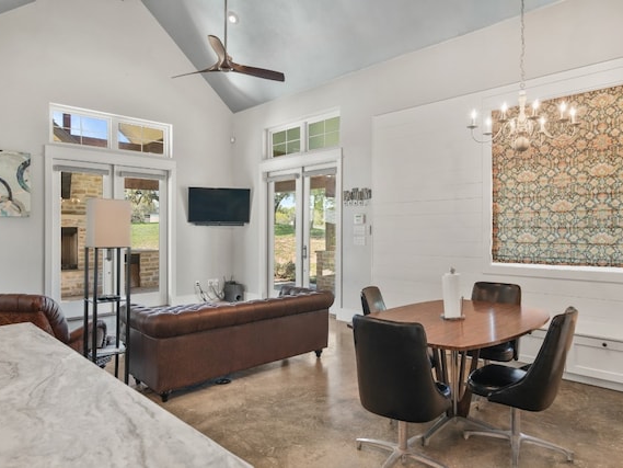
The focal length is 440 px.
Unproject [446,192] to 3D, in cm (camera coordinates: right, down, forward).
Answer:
(155, -48, 502)

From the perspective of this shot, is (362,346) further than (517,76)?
No

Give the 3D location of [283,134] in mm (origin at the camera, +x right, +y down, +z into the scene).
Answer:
(-485, -1702, 7475)

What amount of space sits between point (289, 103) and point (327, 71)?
106 centimetres

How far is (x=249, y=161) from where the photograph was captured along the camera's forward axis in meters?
7.88

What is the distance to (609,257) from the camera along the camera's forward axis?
3.92 metres

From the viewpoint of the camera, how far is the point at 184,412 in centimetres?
323

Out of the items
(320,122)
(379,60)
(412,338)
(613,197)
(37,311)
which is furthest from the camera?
(320,122)

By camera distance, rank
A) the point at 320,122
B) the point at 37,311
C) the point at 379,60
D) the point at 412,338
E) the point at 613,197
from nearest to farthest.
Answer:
1. the point at 412,338
2. the point at 37,311
3. the point at 613,197
4. the point at 379,60
5. the point at 320,122

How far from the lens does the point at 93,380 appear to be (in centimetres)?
99

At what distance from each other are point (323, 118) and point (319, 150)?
1.72ft

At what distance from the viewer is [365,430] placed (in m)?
2.92

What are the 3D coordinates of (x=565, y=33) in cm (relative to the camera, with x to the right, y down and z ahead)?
(243, -192, 416)

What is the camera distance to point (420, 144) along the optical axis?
527cm

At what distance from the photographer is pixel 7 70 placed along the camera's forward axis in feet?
18.6

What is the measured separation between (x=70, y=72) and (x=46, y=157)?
4.14 feet

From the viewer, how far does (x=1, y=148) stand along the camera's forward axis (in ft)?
18.3

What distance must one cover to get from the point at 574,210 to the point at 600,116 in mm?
874

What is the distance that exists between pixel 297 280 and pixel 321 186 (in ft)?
5.19

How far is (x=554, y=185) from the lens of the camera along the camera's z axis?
4.21 meters

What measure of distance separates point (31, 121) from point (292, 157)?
3.64 m

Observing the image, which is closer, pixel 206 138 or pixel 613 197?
pixel 613 197

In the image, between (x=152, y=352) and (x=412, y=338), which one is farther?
(x=152, y=352)
